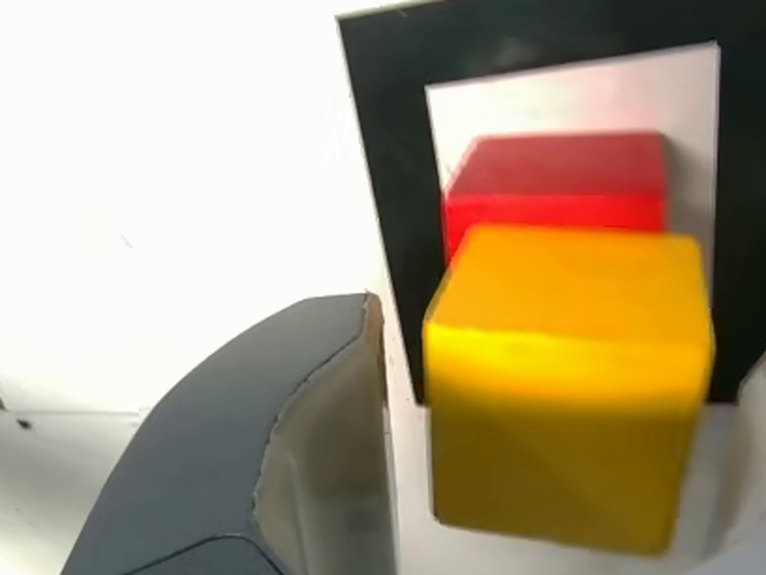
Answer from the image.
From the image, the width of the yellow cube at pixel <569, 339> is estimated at 4 centimeters.
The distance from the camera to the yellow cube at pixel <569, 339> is 10 centimeters.
